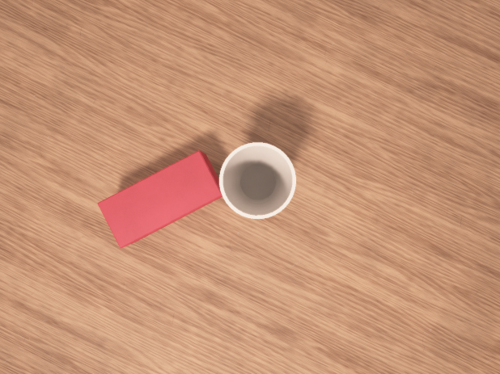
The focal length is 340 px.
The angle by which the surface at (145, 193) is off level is 0 degrees.
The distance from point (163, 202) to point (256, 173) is 108 millimeters.
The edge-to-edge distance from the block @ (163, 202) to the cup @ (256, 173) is 11 millimeters.
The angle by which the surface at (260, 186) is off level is 0 degrees.
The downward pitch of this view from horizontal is 88 degrees.
